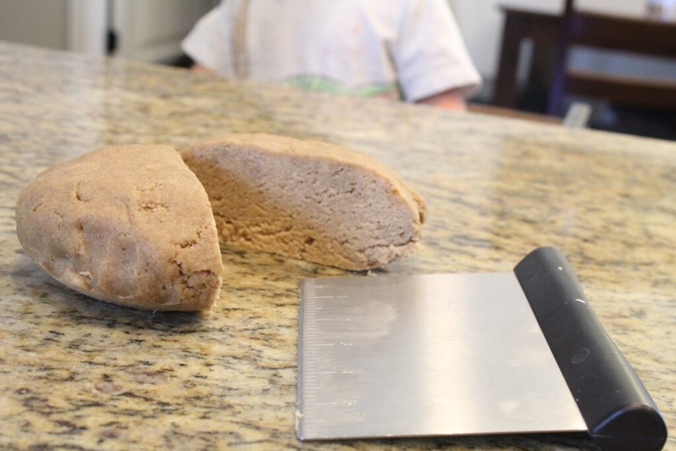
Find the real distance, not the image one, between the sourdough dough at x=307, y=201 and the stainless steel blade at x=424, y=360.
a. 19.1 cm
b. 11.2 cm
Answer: b.
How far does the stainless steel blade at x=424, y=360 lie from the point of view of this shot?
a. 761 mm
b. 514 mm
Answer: b.
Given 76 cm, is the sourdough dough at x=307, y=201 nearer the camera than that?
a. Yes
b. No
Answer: a.
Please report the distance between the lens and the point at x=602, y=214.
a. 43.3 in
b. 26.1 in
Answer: b.
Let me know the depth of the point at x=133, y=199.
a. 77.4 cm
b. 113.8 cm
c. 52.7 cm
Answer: c.
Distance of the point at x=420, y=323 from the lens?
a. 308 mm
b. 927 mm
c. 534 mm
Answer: c.
